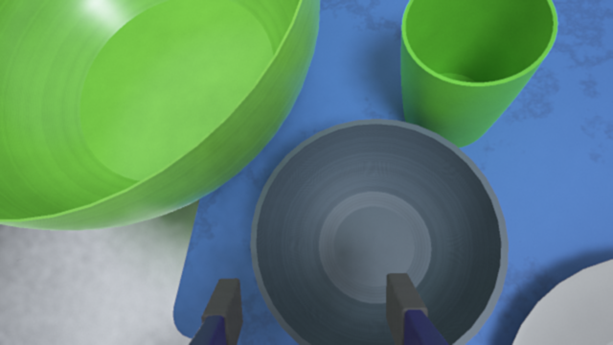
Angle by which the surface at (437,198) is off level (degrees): 50
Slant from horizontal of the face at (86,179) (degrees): 40
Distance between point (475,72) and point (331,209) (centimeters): 12.6
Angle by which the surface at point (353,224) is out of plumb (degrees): 90
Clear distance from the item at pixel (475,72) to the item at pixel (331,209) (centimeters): 0.9
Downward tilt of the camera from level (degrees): 69
